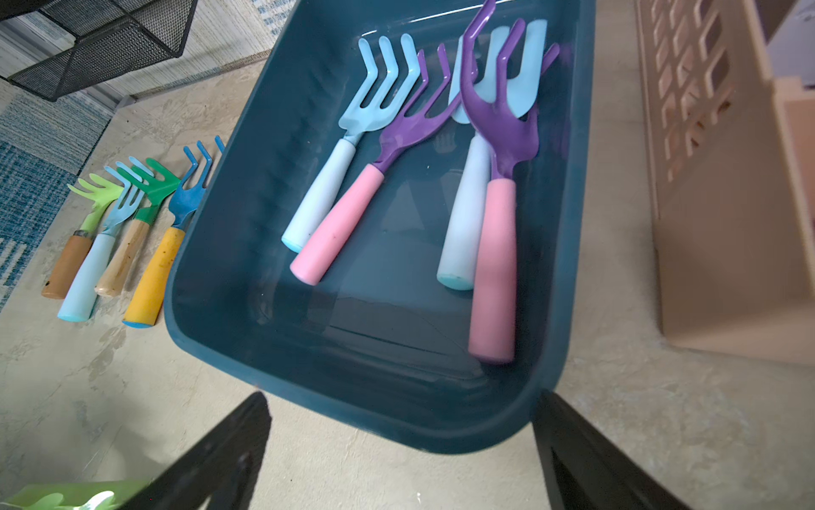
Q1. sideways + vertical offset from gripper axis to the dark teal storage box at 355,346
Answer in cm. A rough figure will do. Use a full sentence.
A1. To line the gripper up with the dark teal storage box at 355,346 in its own frame, it should move 4 cm to the left and 6 cm down.

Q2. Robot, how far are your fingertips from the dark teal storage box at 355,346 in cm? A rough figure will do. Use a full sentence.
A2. The separation between the fingertips and the dark teal storage box at 355,346 measures 12 cm.

